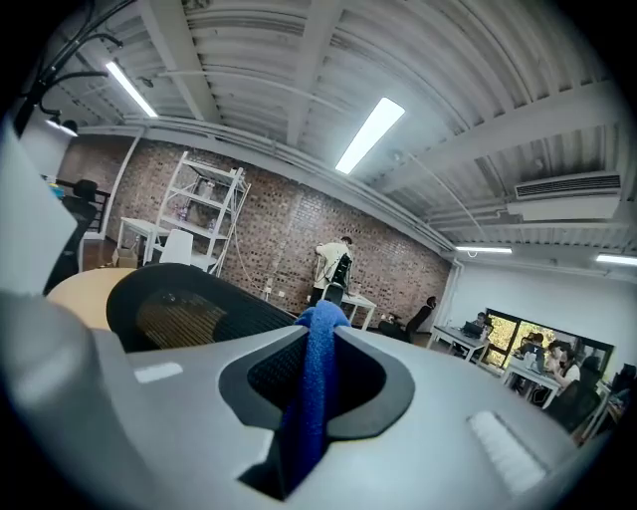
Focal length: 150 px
Question: In this picture, how far from the camera is the surface at (284, 132)?
[A] 16.6 metres
[B] 2.1 metres
[C] 4.1 metres
[D] 8.3 metres
Answer: [B] 2.1 metres

Question: depth from camera for the surface at (389, 285)
[A] 3.1 metres
[B] 1.7 metres
[C] 0.6 metres
[D] 1.0 metres
Answer: [A] 3.1 metres

Question: Which one is closer up, the surface at (284, 194) or the surface at (406, 248)?
[A] the surface at (284, 194)
[B] the surface at (406, 248)
Answer: [A] the surface at (284, 194)

Question: Depth to the surface at (381, 181), please.
[A] 2.4 metres
[B] 1.4 metres
Answer: [A] 2.4 metres

Question: How much distance separates the camera from the surface at (246, 277)?
[A] 4.8 metres
[B] 2.4 metres
Answer: [B] 2.4 metres

Question: For this image, determine the depth of the surface at (234, 165).
[A] 1.1 metres
[B] 2.2 metres
Answer: [B] 2.2 metres

Question: Measure the straight-line distance from the surface at (389, 285) to the surface at (246, 277).
[A] 1.6 metres
[B] 0.9 metres
[C] 2.9 metres
Answer: [C] 2.9 metres

